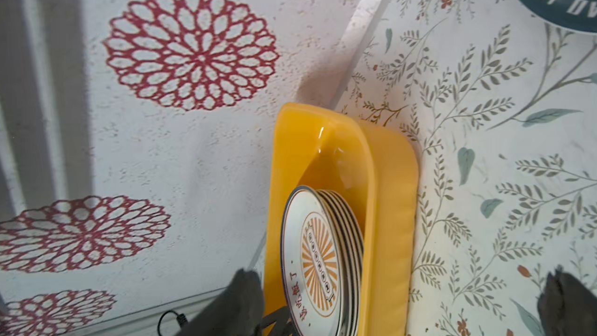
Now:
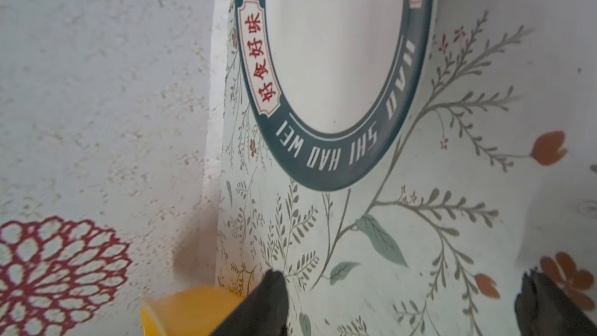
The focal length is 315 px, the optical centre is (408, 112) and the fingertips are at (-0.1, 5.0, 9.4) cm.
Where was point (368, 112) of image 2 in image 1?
out of view
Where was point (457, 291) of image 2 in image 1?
out of view
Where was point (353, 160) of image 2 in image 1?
out of view
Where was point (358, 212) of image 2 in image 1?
out of view
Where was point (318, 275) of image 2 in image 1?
[507, 118]
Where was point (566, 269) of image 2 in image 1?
out of view
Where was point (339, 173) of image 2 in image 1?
out of view
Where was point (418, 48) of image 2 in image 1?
out of view
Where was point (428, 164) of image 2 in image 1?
out of view
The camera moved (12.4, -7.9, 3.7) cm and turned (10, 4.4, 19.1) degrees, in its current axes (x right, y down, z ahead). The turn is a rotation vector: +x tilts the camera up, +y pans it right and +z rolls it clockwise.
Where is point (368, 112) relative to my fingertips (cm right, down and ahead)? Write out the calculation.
In image 1: out of view, so can't triangulate
Estimated depth ≈ 15.4 cm
Right of the camera = (x − centre x) × depth ÷ focal length = (368 − 408) × 15.4 ÷ 315 = -2.0 cm
Down from the camera = (y − centre y) × depth ÷ focal length = (112 − 112) × 15.4 ÷ 315 = 0.0 cm
From the fingertips = (right, down, depth) − fingertips = (-2.0, 0.0, 15.4) − (-0.1, 5.0, 9.4) = (-1.9, -5.0, 6.0) cm
Between the fingers? no
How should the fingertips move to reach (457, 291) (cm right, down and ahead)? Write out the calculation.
In image 1: out of view, so can't triangulate
Estimated depth ≈ 13.0 cm
Right of the camera ≈ 2.0 cm
Down from the camera ≈ 6.9 cm
From the fingertips = (right, down, depth) − fingertips = (2.0, 6.9, 13.0) − (-0.1, 5.0, 9.4) = (2.1, 1.9, 3.6) cm
Between the fingers? no
